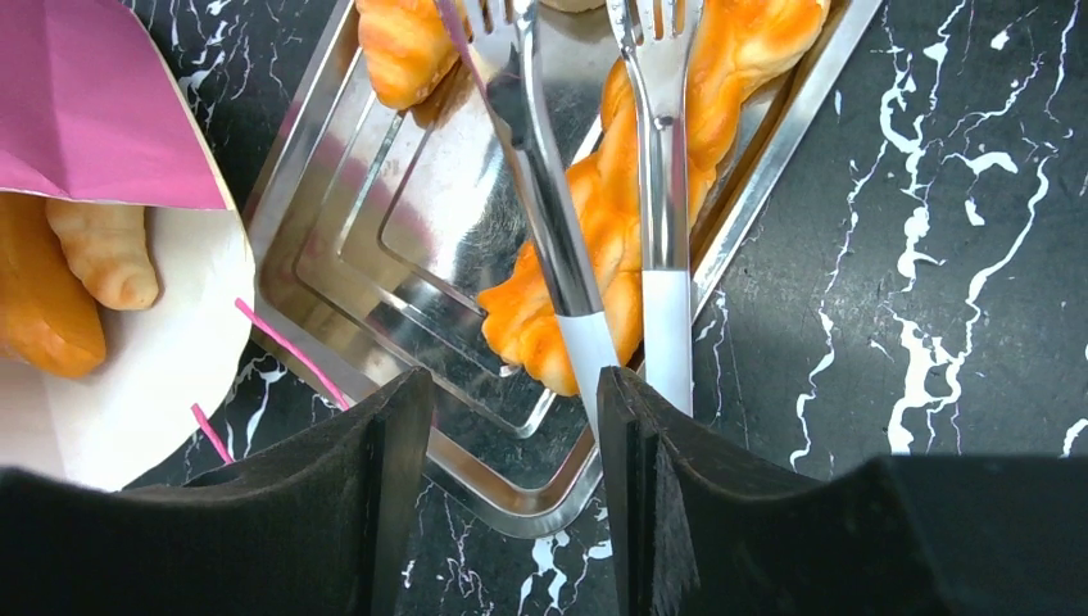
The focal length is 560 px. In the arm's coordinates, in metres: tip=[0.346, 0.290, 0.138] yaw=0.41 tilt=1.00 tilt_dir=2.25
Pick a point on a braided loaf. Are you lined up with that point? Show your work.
Braided loaf: pixel (757, 32)
Spot straight below the gripper: (618, 366)
Gap right in the picture ≈ 0.066 m
Gap up in the picture ≈ 0.134 m
Picture right, in the arm's axes = (cos(yaw), sin(yaw)) = (cos(0.41), sin(0.41)) = (0.917, 0.399)
Picture up, in the arm's axes = (-sin(yaw), cos(yaw)) = (-0.399, 0.917)
Move = gap right * picture right + gap up * picture up = 0.066 * (0.917, 0.399) + 0.134 * (-0.399, 0.917) = (0.007, 0.149) m
Goal = tip + move = (0.346, 0.290) + (0.007, 0.149) = (0.353, 0.439) m
Length of the move = sqrt(0.007^2 + 0.149^2) = 0.149 m
Lined up (within 0.02 m)? 0.149 >= 0.02, so no
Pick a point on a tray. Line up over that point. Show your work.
Tray: pixel (386, 225)
Spot straight below the gripper: (618, 366)
Gap right in the picture ≈ -0.128 m
Gap up in the picture ≈ 0.077 m
Picture right, in the arm's axes = (cos(yaw), sin(yaw)) = (cos(0.41), sin(0.41)) = (0.917, 0.399)
Picture up, in the arm's axes = (-sin(yaw), cos(yaw)) = (-0.399, 0.917)
Move = gap right * picture right + gap up * picture up = -0.128 * (0.917, 0.399) + 0.077 * (-0.399, 0.917) = (-0.148, 0.020) m
Goal = tip + move = (0.346, 0.290) + (-0.148, 0.020) = (0.198, 0.310) m
Length of the move = sqrt((-0.148)^2 + 0.020^2) = 0.149 m
Lined up before the move (within 0.02 m)? 0.149 >= 0.02, so no
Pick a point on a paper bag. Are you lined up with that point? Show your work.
Paper bag: pixel (100, 135)
Spot straight below the gripper: (618, 366)
Gap right in the picture ≈ -0.196 m
Gap up in the picture ≈ 0.099 m
Picture right, in the arm's axes = (cos(yaw), sin(yaw)) = (cos(0.41), sin(0.41)) = (0.917, 0.399)
Picture up, in the arm's axes = (-sin(yaw), cos(yaw)) = (-0.399, 0.917)
Move = gap right * picture right + gap up * picture up = -0.196 * (0.917, 0.399) + 0.099 * (-0.399, 0.917) = (-0.219, 0.013) m
Goal = tip + move = (0.346, 0.290) + (-0.219, 0.013) = (0.127, 0.303) m
Length of the move = sqrt((-0.219)^2 + 0.013^2) = 0.219 m
Lined up (within 0.02 m)? 0.219 >= 0.02, so no
